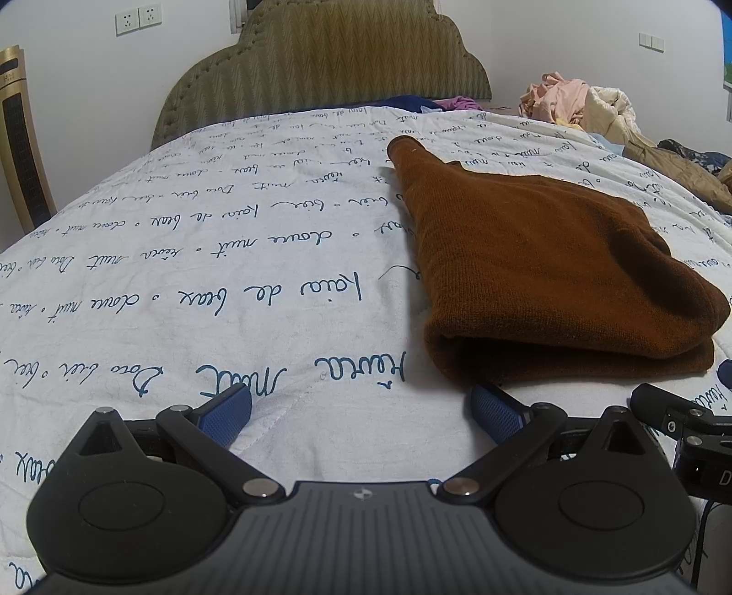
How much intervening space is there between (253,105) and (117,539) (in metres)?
1.374

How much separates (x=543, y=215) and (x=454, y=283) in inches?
4.81

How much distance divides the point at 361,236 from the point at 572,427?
19.9 centimetres

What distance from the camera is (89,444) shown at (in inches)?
2.59

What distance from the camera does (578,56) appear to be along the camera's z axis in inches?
53.19

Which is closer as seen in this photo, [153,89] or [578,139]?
[578,139]

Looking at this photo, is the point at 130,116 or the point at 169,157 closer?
the point at 169,157

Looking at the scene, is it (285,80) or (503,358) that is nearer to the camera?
(503,358)

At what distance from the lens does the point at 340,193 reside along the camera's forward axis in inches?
12.63

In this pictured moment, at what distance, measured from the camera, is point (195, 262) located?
23.1 centimetres

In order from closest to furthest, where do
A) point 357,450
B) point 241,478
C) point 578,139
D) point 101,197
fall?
point 241,478 → point 357,450 → point 101,197 → point 578,139

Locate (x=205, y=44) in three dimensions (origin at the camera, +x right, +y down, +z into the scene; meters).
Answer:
(-0.570, -0.950, 0.878)

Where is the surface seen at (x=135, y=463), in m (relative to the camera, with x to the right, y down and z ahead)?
(-0.050, 0.035, 0.058)

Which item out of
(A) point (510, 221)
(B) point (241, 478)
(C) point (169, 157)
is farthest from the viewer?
(C) point (169, 157)

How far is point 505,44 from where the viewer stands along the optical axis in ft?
5.449

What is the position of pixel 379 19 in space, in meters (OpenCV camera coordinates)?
(0.082, -1.344, 1.192)

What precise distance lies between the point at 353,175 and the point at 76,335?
1.013 ft

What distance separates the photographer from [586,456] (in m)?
0.061

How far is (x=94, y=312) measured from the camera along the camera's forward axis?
0.184 meters

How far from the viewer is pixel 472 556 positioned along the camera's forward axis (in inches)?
1.63

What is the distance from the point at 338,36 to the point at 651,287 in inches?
60.32

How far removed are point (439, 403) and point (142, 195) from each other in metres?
0.405

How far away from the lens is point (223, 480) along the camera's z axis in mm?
61
